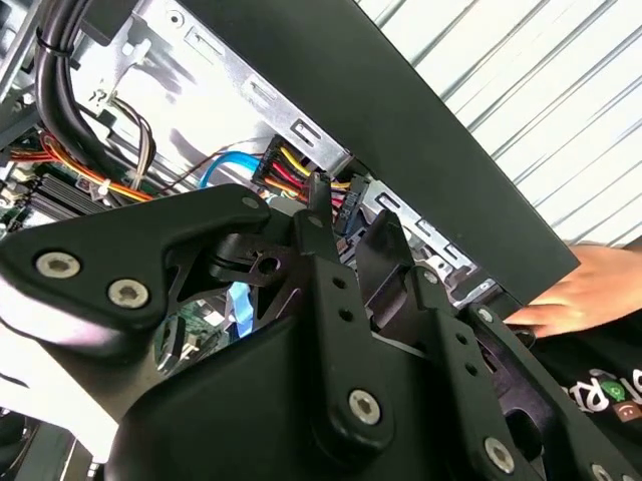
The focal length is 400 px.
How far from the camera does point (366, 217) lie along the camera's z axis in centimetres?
18.6

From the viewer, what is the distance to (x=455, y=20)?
0.29 meters

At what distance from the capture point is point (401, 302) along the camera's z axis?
11.7 cm

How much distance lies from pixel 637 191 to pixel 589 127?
10.5 cm

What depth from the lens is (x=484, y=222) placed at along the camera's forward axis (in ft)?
0.57

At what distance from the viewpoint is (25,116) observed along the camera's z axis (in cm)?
23.7

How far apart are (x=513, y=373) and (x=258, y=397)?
7.4 cm

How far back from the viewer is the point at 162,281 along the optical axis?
0.244ft

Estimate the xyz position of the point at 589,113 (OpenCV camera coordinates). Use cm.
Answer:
(23.2, -10.8, 33.9)

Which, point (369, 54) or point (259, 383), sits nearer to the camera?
point (259, 383)

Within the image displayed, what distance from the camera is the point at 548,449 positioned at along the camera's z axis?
8.7 centimetres

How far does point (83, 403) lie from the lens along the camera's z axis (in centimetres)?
6.4

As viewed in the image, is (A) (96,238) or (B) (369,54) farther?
(B) (369,54)

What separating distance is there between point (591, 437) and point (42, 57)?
0.686ft

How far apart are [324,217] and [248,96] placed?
5.3 centimetres

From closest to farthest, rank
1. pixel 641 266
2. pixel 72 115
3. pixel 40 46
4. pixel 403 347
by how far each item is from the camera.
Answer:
pixel 403 347, pixel 40 46, pixel 72 115, pixel 641 266

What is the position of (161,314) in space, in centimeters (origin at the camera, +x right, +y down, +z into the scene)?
(-2.8, 1.3, 6.9)

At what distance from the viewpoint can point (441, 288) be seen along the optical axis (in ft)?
0.39

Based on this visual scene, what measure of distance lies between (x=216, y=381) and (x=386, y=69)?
11.3 cm

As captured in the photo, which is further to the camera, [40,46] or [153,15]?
[40,46]

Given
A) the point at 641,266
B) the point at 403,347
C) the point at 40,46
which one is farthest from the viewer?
the point at 641,266

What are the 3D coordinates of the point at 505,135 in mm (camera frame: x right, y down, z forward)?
(161, -89, 343)

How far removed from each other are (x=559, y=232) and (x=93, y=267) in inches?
17.76
